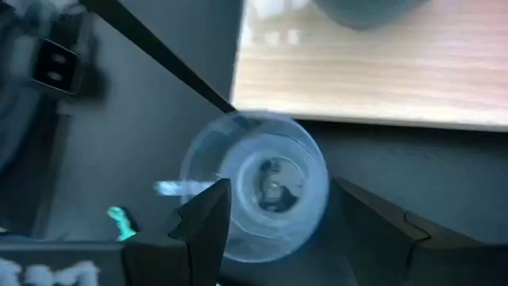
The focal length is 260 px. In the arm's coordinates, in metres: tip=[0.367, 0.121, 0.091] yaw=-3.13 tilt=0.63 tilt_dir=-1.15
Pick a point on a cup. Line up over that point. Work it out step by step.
Cup: at (258, 187)
Going straight down, the gripper lands at: (301, 191)
Gap right in the image ≈ -0.032 m
Gap up in the image ≈ 0.004 m
Image right, in the arm's axes = (cos(yaw), sin(yaw)) = (cos(-3.13), sin(-3.13)) = (-1.000, -0.012)
Image up, in the arm's axes = (-sin(yaw), cos(yaw)) = (0.012, -1.000)
Move = gap right × image right + gap up × image up = -0.032 × (-1.000, -0.012) + 0.004 × (0.012, -1.000) = (0.032, -0.004) m
New position = tip + move = (0.367, 0.121) + (0.032, -0.004) = (0.399, 0.117) m
Length of the move = √(0.032² + (-0.004)²) = 0.032 m
Lined up before the move (within 0.02 m)? 0.032 ≥ 0.02, so no
